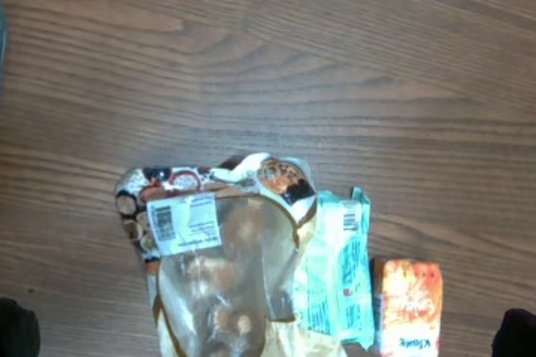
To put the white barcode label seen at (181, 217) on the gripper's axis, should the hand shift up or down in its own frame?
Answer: down
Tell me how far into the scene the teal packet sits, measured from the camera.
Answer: 0.374 m
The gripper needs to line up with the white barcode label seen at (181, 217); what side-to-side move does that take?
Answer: 0.057 m left
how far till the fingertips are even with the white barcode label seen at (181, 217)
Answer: 0.217 m
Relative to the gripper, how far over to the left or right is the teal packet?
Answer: 0.052 m right
